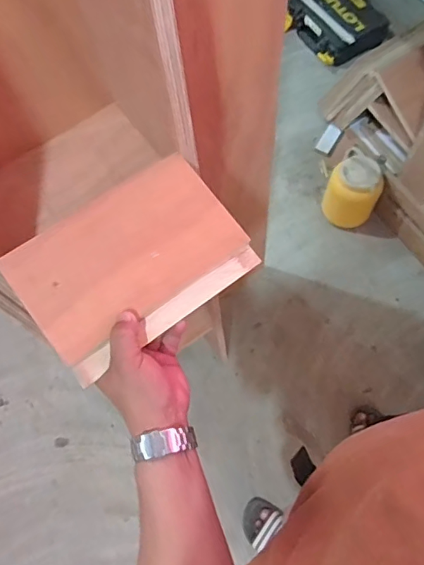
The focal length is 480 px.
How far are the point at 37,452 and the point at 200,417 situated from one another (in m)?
0.464

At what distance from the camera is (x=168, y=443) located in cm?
42.8

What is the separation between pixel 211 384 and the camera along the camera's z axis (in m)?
1.385

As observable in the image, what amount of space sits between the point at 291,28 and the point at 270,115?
3.692 ft

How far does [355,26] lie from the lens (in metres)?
1.663

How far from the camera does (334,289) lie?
145.3 centimetres

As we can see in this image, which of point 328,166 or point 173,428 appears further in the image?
point 328,166

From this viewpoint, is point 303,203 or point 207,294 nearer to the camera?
point 207,294

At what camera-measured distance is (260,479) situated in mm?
1282

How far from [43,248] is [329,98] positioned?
1.394 m

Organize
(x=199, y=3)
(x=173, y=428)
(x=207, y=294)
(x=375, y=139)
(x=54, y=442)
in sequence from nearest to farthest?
(x=173, y=428) → (x=207, y=294) → (x=199, y=3) → (x=54, y=442) → (x=375, y=139)

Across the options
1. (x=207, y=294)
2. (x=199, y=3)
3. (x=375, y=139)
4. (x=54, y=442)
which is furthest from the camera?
(x=375, y=139)

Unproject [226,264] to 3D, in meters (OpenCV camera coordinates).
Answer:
(0.015, -0.019, 0.500)

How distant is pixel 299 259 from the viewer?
148.4 cm

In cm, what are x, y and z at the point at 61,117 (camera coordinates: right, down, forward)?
(-18.3, -19.9, 58.7)

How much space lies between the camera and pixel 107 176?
590mm

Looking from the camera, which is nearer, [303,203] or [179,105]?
[179,105]

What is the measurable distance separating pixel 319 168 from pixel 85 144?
115.9 cm

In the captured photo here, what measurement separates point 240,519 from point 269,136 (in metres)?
0.948

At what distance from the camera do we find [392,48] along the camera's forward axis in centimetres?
139.1

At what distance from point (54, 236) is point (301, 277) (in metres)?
1.077

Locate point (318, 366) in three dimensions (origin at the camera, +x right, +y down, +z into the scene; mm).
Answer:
(310, 246, 1401)

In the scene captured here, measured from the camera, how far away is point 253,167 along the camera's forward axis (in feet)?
3.172
